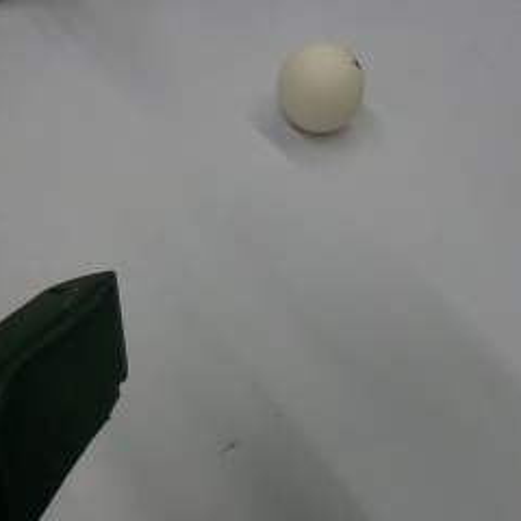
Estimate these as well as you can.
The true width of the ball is 1.5 inches.
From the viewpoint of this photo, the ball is 7.9 inches away.
